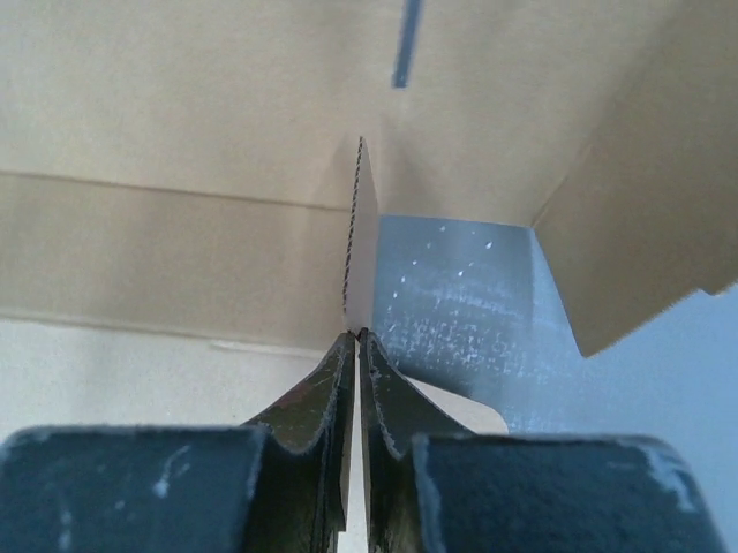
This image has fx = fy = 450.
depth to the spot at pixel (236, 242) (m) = 0.18
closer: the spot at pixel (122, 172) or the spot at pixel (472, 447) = spot at pixel (472, 447)
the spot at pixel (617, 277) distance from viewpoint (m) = 0.14
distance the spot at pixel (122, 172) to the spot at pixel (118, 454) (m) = 0.17
